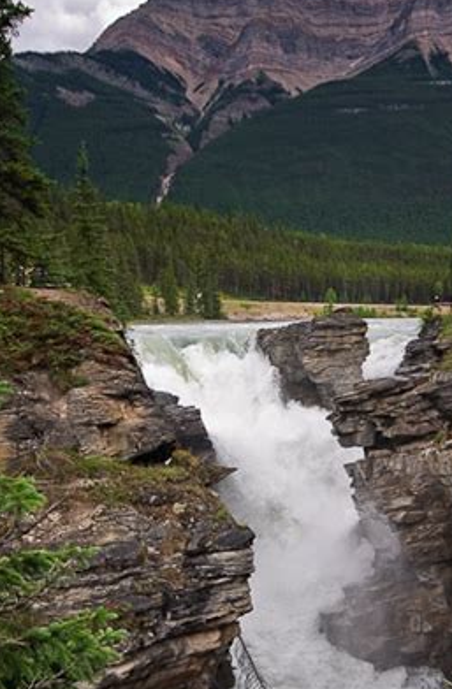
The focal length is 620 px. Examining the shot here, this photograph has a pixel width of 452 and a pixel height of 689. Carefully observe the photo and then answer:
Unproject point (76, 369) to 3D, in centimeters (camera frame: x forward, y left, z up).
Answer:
(1447, 331, -67)

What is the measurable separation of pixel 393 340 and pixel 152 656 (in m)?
42.5

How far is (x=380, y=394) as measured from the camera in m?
22.7

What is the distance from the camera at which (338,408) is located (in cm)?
2376

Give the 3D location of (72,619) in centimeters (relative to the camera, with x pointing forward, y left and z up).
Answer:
(480, 122, -219)

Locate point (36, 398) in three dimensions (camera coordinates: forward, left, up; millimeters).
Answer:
(13829, 4031, -1242)

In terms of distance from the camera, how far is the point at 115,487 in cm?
1237

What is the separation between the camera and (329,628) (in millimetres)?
22645

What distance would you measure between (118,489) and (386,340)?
135ft

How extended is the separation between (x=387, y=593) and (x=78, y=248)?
83.9 ft

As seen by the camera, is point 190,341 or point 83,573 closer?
point 83,573

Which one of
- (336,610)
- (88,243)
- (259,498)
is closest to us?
(336,610)

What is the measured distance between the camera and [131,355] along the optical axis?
15599 mm

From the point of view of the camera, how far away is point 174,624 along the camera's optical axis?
11.1 m

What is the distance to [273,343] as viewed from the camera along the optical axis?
4488 centimetres

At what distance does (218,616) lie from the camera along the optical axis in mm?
11407

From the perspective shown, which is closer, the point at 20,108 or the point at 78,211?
the point at 20,108

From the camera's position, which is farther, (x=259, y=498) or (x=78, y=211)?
(x=78, y=211)

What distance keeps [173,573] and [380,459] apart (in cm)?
1308

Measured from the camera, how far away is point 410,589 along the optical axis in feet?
70.8

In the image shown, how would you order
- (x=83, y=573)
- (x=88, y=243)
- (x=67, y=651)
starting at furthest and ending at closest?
(x=88, y=243), (x=83, y=573), (x=67, y=651)

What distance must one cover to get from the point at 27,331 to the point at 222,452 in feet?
67.8

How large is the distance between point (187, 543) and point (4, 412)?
468cm
